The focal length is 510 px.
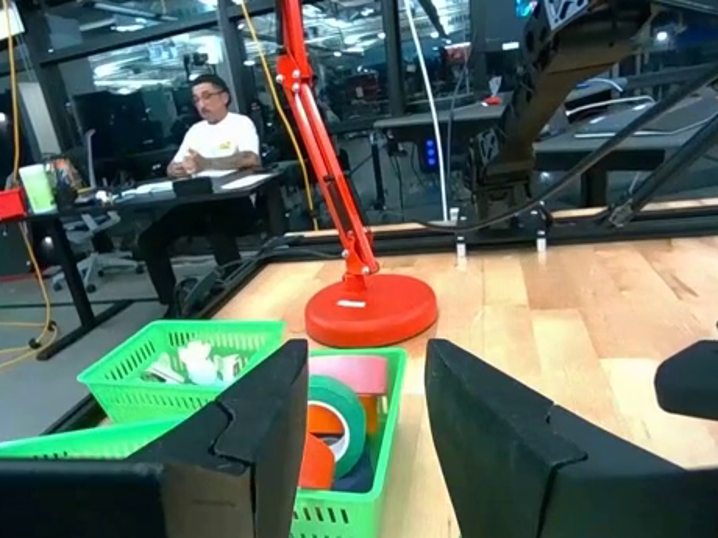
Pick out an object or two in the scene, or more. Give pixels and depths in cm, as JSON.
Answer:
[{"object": "seated person", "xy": [205, 144], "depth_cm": 239.2}]

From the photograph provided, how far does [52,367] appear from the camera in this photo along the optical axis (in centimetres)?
241.0

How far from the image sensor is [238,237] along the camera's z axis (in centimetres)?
216.9

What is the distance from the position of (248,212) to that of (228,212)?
9.0 cm

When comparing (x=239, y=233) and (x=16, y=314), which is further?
(x=16, y=314)

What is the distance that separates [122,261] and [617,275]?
3.727 meters

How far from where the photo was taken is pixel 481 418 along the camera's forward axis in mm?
75

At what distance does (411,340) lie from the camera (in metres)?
0.524

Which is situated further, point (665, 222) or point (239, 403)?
point (665, 222)

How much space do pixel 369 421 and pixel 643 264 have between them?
0.459 meters

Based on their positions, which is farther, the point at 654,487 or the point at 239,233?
the point at 239,233

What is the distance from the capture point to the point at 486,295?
61.1 centimetres

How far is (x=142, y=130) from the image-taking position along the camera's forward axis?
3598 millimetres

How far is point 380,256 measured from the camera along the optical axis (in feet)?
2.622

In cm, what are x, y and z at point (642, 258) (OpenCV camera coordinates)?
(35.4, -1.4, 66.1)

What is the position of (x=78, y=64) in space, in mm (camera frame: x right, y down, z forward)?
(-2024, -1479, 3479)

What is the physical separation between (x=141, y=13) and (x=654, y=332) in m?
3.950

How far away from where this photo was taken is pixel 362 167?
129.20 inches
